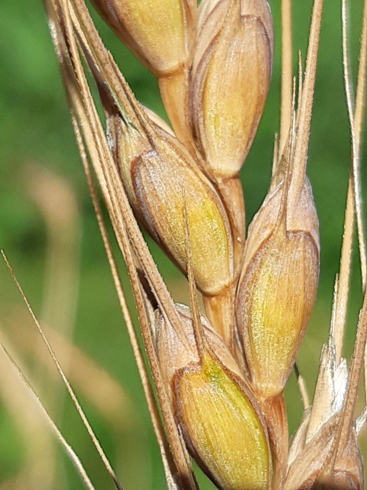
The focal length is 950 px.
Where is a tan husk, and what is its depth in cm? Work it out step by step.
Pixel: (277, 287)
Opposite edges: (264, 396), (286, 179)
Size in the image = √((286 - 264)² + (396 - 179)²) = 218 px
Real size ≈ 1.1 cm
Depth = focal length · real size / size in the image = 950 · 1.1 / 218 = 4.8 cm
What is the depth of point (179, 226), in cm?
4.9
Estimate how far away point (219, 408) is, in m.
0.048
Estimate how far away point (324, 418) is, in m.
0.051
